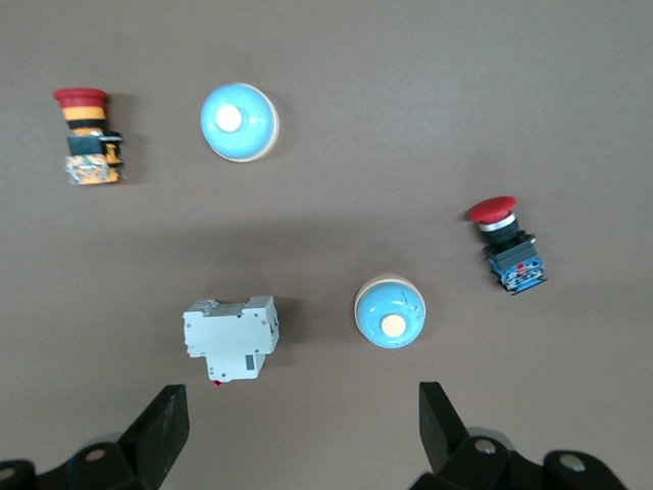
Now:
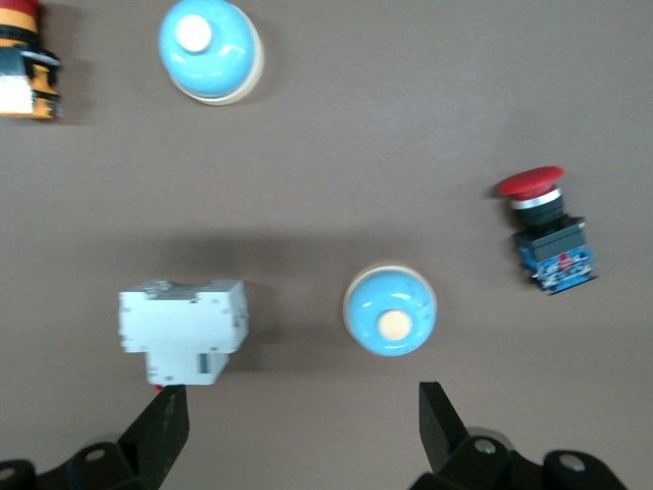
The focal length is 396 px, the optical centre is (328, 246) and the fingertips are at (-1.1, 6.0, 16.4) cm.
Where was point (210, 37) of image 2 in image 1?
[241, 120]
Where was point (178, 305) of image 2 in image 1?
[227, 320]
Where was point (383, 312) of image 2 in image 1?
[384, 316]
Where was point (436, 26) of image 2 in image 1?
[412, 91]
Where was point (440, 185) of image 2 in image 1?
[423, 213]
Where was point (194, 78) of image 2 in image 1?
[229, 148]
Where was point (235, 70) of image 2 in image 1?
[259, 139]
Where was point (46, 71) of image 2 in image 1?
[114, 147]
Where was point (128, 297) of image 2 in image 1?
[189, 316]
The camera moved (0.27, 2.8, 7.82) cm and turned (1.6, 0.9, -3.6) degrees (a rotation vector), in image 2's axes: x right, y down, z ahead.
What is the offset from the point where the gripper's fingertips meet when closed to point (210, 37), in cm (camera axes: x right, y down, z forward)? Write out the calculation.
In image 1: (241, 120)
Lens distortion: small
Without the rotation = (241, 120) rotated by (-1.6, -0.9, 3.6) degrees = (243, 126)
Shift in y = 126 − 37 = 89 px
Pixels from centre = 126 − 246 = -120 px
Depth = (focal length × move down − pixels from centre × move ahead) ÷ shift = (396 × 2.8 − (-120) × 7.82) ÷ 89 = (1108.8 − (-938.4)) ÷ 89 = 2047.2 ÷ 89 = 23.0 cm
Right of the camera ≈ -6.9 cm
Down from the camera ≈ -12.3 cm
From the fingertips = (right, down, depth) − fingertips = (-6.9, -12.3, 23.0) − (-1.1, 6.0, 16.4) = (-5.8, -18.3, 6.6) cm
Between the fingers? no
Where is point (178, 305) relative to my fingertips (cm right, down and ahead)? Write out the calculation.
In image 1: (227, 320)
Lens distortion: small
Without the rotation = (227, 320) rotated by (-1.6, -0.9, 3.6) degrees = (215, 325)
Shift in x = 215 − 178 = 37 px
Pixels from centre = 215 − 328 = -113 px
Depth = (focal length × move right − pixels from centre × move ahead) ÷ shift = (396 × 0.27 − (-113) × 7.82) ÷ 37 = (106.92 − (-883.66)) ÷ 37 = 990.58 ÷ 37 = 26.8 cm
Right of the camera = (x − centre x) × depth ÷ focal length = (178 − 328) × 26.8 ÷ 396 = -10.2 cm
Down from the camera = (y − centre y) × depth ÷ focal length = (305 − 246) × 26.8 ÷ 396 = 4.0 cm
From the fingertips = (right, down, depth) − fingertips = (-10.2, 4.0, 26.8) − (-1.1, 6.0, 16.4) = (-9.1, -2.0, 10.4) cm
Between the fingers? no
